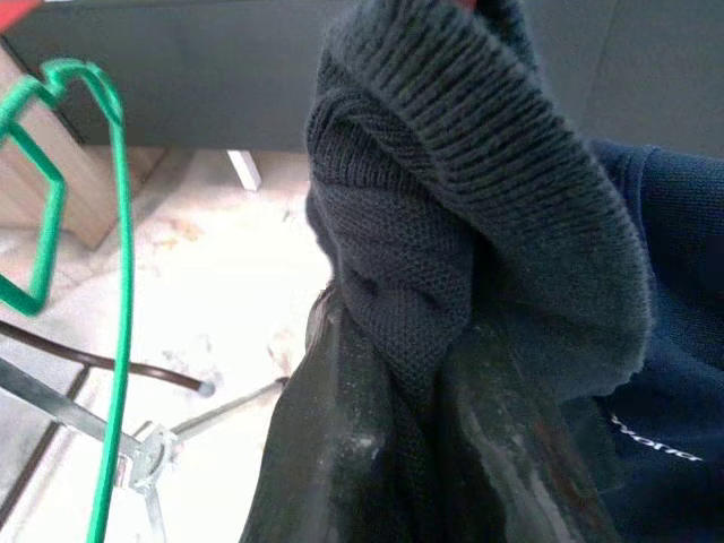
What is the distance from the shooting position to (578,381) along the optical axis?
3.53 inches

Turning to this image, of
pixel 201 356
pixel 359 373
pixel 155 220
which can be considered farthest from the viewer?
pixel 155 220

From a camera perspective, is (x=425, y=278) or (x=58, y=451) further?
(x=58, y=451)

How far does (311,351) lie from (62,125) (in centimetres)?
117.0

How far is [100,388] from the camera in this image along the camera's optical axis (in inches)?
34.30

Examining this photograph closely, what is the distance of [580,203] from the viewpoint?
0.06 m

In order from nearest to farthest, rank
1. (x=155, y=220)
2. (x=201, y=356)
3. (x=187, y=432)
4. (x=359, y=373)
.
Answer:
(x=359, y=373) → (x=187, y=432) → (x=201, y=356) → (x=155, y=220)

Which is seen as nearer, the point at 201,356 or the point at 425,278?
the point at 425,278

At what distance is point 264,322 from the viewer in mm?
924

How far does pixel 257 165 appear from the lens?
4.103 feet

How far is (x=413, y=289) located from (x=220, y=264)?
3.417ft

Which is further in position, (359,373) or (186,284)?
(186,284)

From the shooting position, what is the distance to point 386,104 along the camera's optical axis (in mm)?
60

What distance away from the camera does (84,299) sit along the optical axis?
1.01m

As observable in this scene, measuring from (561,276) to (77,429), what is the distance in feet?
1.74

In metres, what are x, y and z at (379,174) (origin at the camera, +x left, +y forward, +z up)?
(-0.002, 0.066, 0.014)

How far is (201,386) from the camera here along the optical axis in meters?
0.84

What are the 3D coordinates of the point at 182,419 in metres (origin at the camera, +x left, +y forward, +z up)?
(0.335, 0.819, -0.267)

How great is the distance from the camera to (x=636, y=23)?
1.934 ft

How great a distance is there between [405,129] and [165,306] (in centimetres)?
103.9

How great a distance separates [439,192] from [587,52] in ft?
2.31

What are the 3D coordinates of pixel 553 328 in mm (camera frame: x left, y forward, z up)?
(-33, 81, -10)

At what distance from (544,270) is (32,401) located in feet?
1.62
